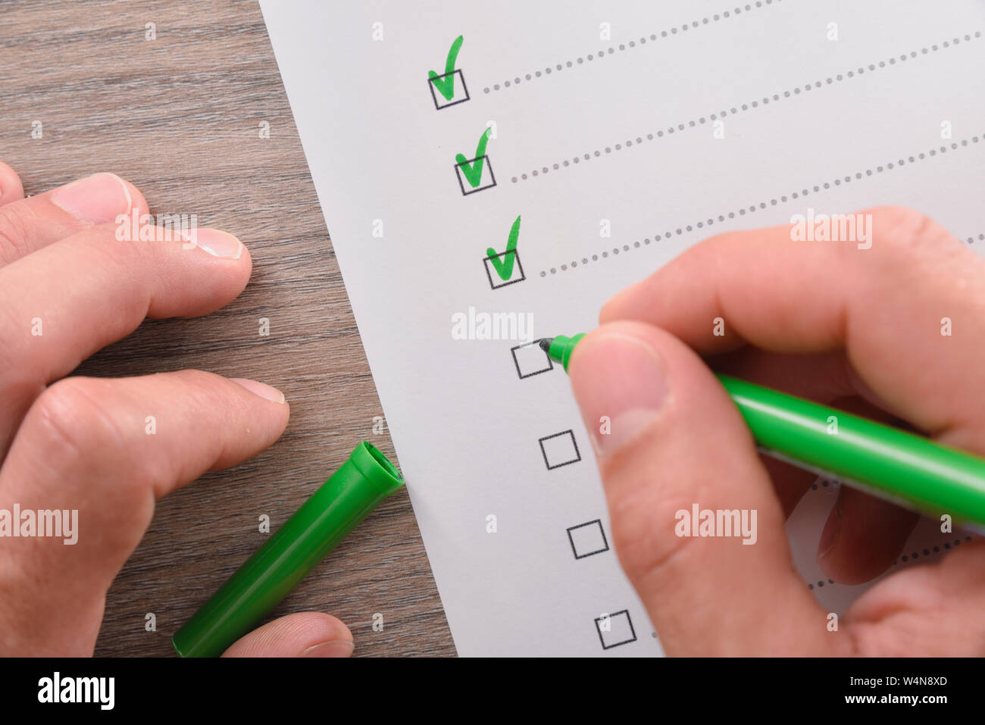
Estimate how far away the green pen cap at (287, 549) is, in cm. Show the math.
Edges: (185, 657), (387, 457)
Real size ≈ 5.2 cm
Size in pixels = √((387 - 185)² + (657 - 457)²) = 284 px
Focal length ≈ 1560 px
Distance from the camera = focal length × real size / size in pixels = 1560 × 5.2 / 284 = 28.6 cm
